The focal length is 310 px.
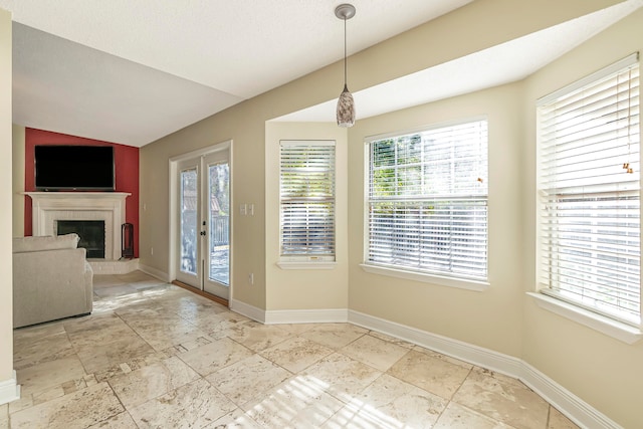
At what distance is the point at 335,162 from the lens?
3301mm

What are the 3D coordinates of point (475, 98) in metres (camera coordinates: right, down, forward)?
(1.23, -0.92, 2.46)

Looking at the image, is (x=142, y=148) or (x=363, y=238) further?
(x=142, y=148)

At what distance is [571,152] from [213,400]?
2.79m

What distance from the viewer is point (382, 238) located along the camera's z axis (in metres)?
3.10

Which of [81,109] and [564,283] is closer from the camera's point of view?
[564,283]

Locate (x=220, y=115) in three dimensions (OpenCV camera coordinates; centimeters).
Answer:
(-132, -130, 402)

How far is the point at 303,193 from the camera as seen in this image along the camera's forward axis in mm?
3350

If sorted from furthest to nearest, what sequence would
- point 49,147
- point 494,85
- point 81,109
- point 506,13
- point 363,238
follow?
1. point 49,147
2. point 81,109
3. point 363,238
4. point 494,85
5. point 506,13

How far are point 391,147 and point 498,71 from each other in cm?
108

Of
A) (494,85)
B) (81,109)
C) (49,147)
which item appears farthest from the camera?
(49,147)

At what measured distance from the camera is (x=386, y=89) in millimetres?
2424

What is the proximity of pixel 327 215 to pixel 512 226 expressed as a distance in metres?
1.73

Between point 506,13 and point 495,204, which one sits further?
point 495,204

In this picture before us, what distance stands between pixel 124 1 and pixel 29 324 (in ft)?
11.0

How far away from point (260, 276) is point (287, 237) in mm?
534

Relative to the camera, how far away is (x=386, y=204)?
3059mm

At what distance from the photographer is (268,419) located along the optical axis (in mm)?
1826

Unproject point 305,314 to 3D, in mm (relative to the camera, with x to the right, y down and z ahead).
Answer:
(-169, 1091, 3338)

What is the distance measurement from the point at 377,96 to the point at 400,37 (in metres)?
0.47

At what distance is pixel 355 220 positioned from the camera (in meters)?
3.25

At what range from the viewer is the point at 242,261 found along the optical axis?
3.65 meters

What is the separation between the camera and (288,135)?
333 cm
